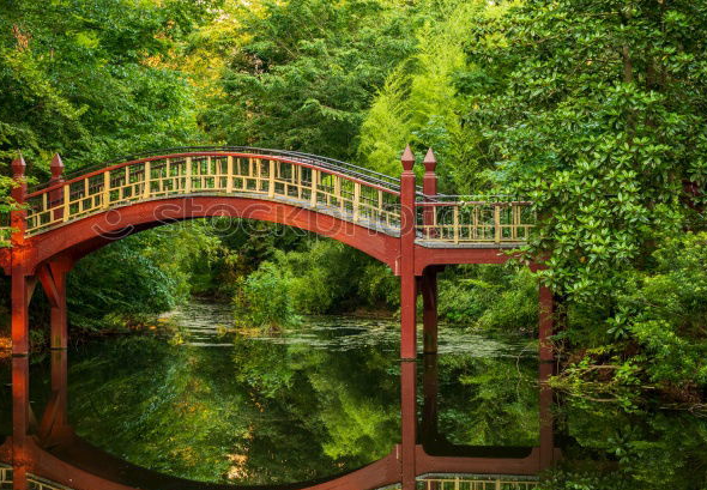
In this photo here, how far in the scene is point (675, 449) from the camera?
9.80m

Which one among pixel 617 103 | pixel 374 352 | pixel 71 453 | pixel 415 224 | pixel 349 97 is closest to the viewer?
pixel 71 453

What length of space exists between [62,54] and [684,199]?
11.0m

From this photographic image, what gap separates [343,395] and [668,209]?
4.97 meters

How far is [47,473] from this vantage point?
9144mm

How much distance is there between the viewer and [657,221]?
12.2 m

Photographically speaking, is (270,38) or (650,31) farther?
(270,38)

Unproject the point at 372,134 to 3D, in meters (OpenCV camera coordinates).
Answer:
(0.43, -2.59, 23.64)

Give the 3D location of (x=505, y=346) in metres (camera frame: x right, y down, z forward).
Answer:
(2.93, 1.98, 19.86)

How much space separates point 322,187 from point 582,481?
7933 millimetres

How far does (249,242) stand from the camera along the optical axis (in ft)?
102

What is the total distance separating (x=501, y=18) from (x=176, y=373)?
754 centimetres

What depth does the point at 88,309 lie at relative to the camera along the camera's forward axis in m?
21.8

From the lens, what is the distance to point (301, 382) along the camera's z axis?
15372mm

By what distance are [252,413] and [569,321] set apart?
195 inches

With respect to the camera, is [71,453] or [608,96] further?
[608,96]

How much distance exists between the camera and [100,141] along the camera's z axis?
19213mm

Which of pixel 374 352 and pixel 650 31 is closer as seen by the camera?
pixel 650 31

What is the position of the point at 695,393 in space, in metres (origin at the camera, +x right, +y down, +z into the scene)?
(4.11, 1.79, 12.46)

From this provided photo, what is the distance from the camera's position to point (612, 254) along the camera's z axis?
12.3 meters

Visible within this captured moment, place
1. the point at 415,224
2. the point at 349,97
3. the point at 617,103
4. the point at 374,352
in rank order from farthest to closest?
the point at 349,97 > the point at 374,352 > the point at 415,224 > the point at 617,103

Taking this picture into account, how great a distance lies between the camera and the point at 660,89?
13.5m

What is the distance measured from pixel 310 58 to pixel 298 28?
2.09 m
